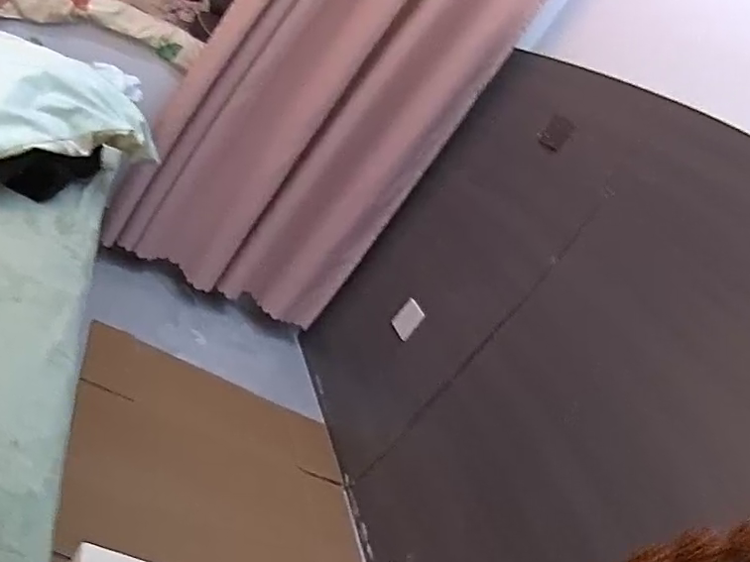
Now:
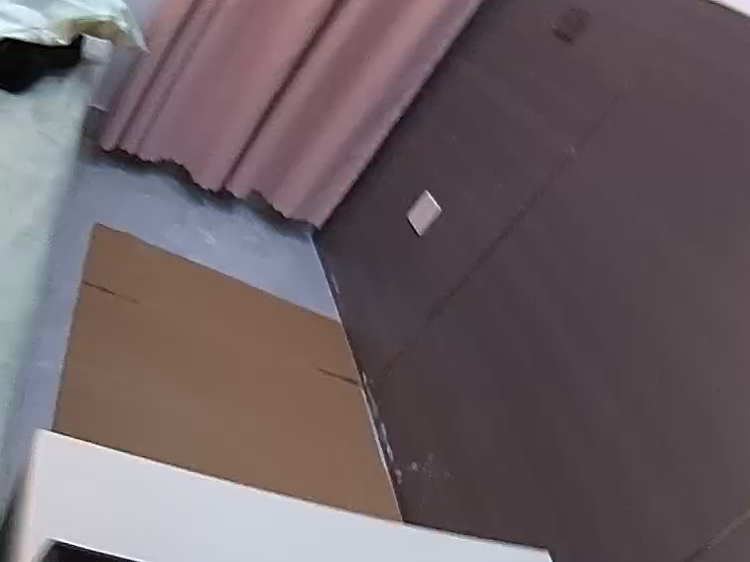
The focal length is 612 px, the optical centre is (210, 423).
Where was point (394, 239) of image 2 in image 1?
[379, 342]
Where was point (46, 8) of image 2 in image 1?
[71, 118]
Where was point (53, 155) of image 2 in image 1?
[76, 269]
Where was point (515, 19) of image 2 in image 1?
[502, 126]
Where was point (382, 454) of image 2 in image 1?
[362, 553]
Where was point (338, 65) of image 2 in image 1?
[332, 171]
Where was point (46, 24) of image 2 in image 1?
[71, 135]
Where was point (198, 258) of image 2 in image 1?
[191, 357]
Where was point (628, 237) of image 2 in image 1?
[604, 343]
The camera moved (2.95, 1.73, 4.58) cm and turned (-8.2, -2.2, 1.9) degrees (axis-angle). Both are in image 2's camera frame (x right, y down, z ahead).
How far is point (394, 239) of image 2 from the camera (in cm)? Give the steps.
Match in image 1: (379, 342)
Lens distortion: too large to triangulate
Depth ≈ 140.5 cm
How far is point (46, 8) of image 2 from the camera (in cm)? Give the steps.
Match in image 1: (71, 118)
Lens distortion: too large to triangulate
Depth ≈ 54.9 cm
